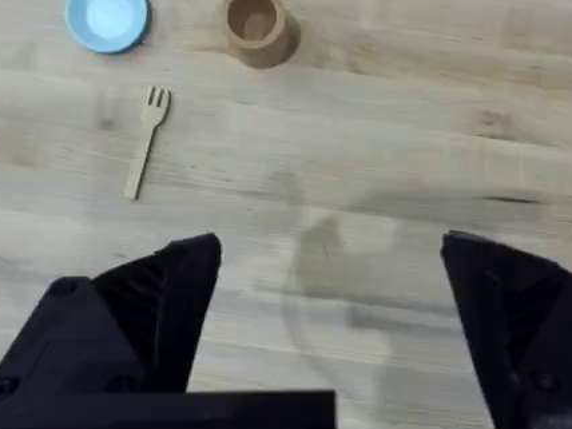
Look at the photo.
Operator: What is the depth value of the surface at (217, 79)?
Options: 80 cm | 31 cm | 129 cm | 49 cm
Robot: 49 cm
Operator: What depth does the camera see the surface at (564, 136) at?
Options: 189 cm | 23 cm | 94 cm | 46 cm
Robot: 46 cm
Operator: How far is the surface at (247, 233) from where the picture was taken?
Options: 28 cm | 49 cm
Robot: 49 cm
